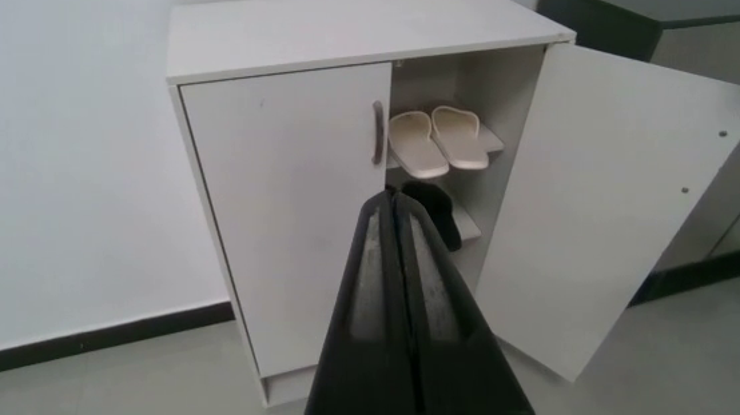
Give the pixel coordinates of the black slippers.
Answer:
(436,210)

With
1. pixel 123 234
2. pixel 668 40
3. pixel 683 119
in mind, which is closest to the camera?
pixel 683 119

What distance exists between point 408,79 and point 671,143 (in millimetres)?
535

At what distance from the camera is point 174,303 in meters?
1.193

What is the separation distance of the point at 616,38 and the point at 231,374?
117.3 cm

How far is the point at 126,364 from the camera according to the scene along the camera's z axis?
1.166m

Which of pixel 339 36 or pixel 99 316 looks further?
pixel 99 316

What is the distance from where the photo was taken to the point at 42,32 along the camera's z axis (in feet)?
2.390

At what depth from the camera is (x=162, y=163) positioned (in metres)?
0.929

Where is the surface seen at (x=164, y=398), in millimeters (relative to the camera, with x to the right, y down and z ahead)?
(-538, 501, 1109)

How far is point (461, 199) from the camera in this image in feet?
3.647

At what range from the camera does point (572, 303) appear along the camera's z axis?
0.894 meters

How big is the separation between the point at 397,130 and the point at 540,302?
48.7cm

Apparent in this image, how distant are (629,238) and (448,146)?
34.8cm

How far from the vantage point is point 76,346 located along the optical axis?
3.810 feet

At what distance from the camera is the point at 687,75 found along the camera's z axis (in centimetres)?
59.4

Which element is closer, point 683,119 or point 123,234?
point 683,119

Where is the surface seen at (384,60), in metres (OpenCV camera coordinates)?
(0.018, -0.199, 0.602)
